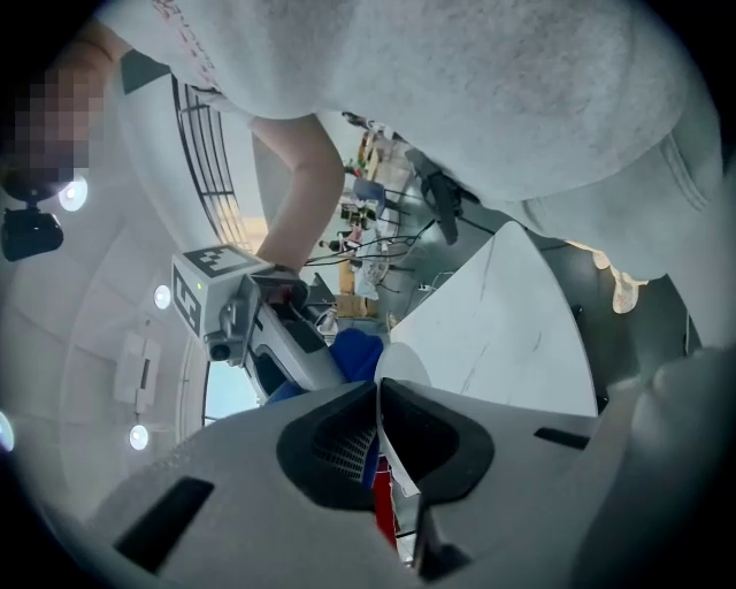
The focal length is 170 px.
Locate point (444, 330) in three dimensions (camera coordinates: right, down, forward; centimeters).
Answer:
(20.3, 10.6, 48.4)

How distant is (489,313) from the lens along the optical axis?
1.129ft

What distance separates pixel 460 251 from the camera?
1.666 metres

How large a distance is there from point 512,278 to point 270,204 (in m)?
3.737

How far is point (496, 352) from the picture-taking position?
313 millimetres

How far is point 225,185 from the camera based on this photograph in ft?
7.204

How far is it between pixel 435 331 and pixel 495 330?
21.6 centimetres

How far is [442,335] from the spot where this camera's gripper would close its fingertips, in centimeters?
43.2

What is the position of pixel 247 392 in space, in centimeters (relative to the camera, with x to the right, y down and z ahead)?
(-330.2, 256.4, 360.0)

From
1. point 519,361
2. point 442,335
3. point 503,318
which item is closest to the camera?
point 519,361

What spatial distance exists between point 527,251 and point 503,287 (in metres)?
0.087

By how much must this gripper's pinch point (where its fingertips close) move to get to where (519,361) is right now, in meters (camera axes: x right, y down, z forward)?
(0.262, 0.073, 0.150)

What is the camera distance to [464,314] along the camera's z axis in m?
0.417

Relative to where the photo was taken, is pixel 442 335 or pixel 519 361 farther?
pixel 442 335

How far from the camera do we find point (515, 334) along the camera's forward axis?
0.276 metres

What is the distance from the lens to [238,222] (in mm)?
2895

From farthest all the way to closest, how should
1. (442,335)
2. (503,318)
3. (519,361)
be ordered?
(442,335), (503,318), (519,361)

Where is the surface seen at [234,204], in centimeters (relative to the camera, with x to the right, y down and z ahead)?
(-262.7, -168.9, 252.4)

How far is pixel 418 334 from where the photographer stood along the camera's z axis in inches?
24.50

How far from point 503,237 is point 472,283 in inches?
5.17

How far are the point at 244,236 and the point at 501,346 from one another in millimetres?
4529

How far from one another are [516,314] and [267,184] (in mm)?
3560

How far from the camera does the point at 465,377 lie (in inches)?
15.18

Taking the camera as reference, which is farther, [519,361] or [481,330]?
[481,330]
